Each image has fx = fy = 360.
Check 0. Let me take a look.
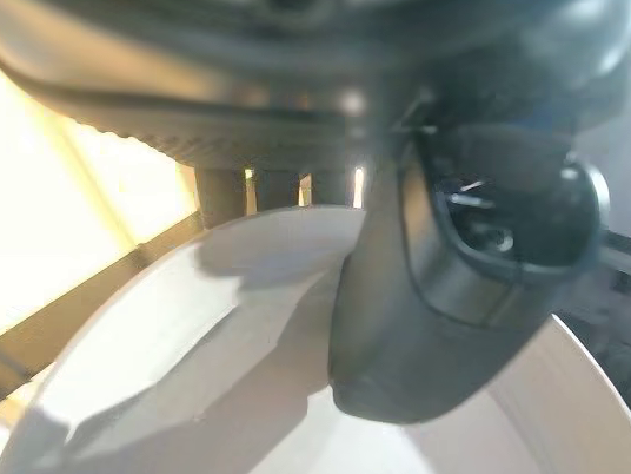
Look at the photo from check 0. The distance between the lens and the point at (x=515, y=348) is 6.5 centimeters.
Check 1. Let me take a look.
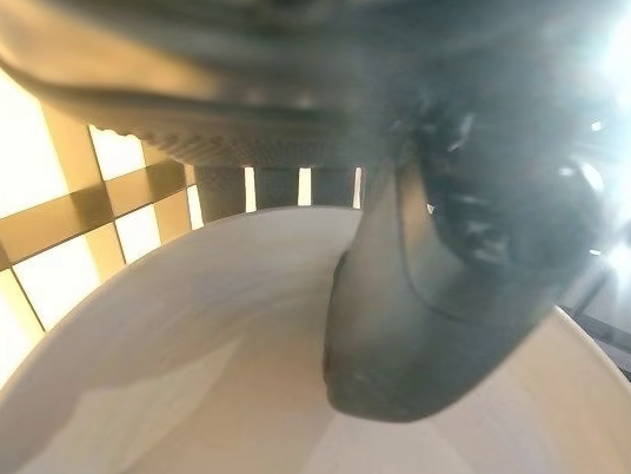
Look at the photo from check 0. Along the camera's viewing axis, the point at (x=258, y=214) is 10.4 centimeters out.
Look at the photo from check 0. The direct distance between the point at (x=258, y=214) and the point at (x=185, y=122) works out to 3.3 centimeters.
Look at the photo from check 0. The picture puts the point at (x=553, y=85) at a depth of 6.8 centimeters.
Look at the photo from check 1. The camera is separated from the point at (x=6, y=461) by 5.2 centimeters.
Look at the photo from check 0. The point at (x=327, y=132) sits 7.3 centimeters from the camera.
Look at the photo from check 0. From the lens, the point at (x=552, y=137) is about 7.0 centimeters away.
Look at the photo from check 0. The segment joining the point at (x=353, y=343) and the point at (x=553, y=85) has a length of 6.6 centimeters.
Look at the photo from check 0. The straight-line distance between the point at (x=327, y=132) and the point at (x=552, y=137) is 4.3 centimeters.
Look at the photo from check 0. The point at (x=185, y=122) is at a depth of 7.9 centimeters.
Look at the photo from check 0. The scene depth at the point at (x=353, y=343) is 8.4 centimeters.
